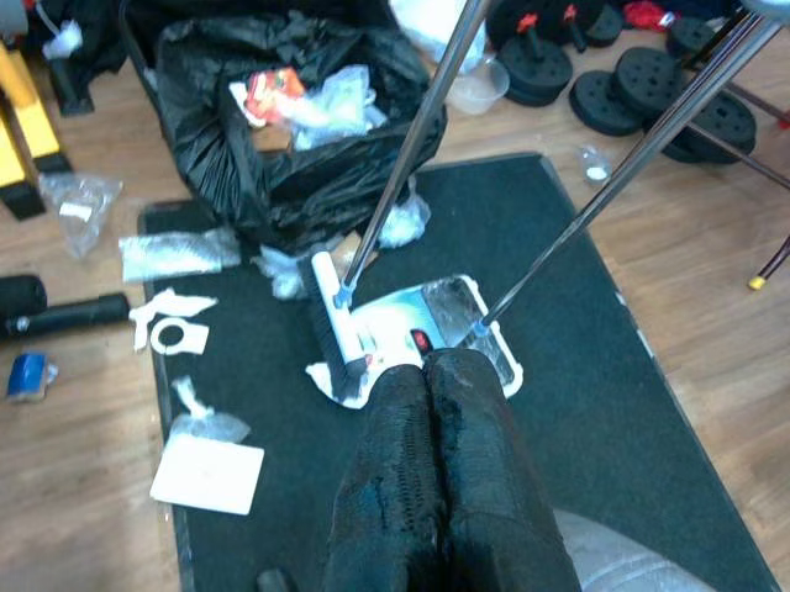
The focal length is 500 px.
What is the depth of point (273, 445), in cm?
79.3
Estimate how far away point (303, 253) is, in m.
0.872
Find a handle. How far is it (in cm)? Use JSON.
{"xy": [108, 308], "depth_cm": 79.7}
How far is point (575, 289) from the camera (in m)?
1.043
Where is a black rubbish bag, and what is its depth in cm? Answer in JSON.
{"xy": [289, 200], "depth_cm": 85.2}
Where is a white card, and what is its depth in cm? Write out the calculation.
Position in the image: (204, 474)
Endpoints: (160, 465), (256, 483)
Span in pixels = √((256 − 160)² + (483 − 465)²) = 98 px
Actual span ≈ 14.3 cm
Distance = focal length × actual span ÷ span in pixels = 500 × 14.3 ÷ 98 = 73.0 cm
